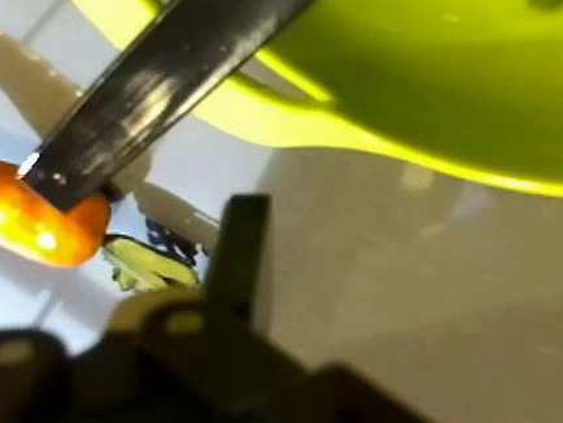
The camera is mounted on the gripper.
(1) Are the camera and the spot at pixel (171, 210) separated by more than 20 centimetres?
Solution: Yes
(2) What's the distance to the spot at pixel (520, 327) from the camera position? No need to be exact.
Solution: The depth is 41 centimetres.
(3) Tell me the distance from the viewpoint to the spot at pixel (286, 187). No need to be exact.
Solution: It's about 40 centimetres away.
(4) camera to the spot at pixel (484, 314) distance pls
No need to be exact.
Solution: Estimated at 41 centimetres.
